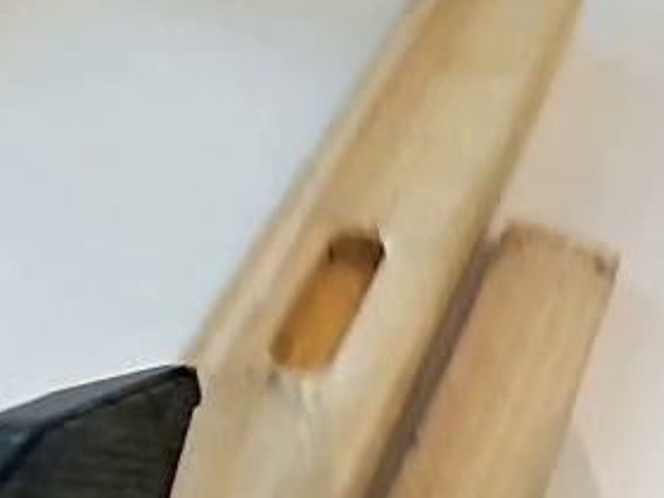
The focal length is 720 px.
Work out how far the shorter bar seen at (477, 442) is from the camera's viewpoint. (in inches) ~4 in.
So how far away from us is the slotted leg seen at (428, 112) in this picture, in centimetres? ~14 cm.
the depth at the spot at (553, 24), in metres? ~0.15 m.
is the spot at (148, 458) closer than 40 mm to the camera No.
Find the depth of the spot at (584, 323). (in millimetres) ~110 mm.
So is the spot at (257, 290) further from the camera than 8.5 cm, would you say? Yes.
